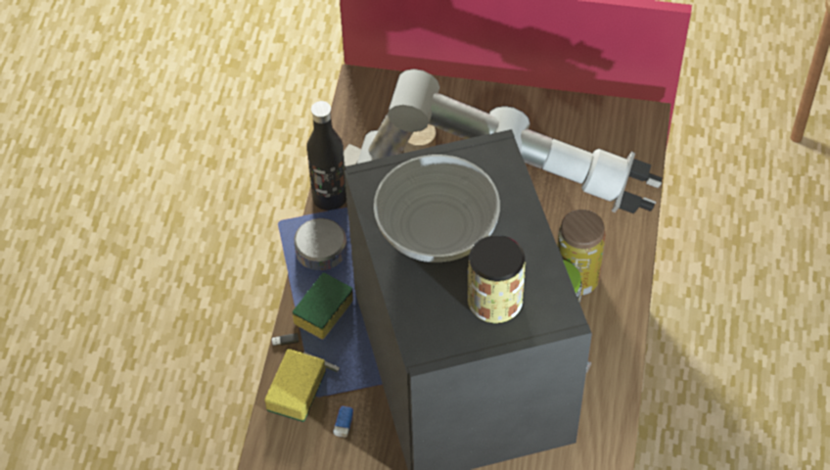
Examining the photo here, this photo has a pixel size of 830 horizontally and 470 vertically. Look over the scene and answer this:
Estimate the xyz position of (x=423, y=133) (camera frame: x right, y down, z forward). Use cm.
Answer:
(1.4, -17.1, 271.2)

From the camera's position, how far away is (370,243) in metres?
2.254

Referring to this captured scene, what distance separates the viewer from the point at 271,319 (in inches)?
135.40

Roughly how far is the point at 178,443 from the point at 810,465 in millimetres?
1278

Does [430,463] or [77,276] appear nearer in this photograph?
[430,463]

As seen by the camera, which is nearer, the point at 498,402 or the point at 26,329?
the point at 498,402

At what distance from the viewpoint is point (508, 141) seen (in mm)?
2354

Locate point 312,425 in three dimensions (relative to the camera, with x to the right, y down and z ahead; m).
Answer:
(-0.156, 0.291, 2.450)

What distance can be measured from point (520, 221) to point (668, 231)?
1.349 metres

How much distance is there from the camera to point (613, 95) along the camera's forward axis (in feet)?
9.500

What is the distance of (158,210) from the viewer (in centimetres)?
361.0

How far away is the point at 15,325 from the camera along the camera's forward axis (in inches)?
135.46

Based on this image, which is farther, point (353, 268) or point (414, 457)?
point (353, 268)

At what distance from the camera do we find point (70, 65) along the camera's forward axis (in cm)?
386.1

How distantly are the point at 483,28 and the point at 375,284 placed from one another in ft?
2.347

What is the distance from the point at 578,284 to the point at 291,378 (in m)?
0.464

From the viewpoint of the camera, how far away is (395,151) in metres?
2.550
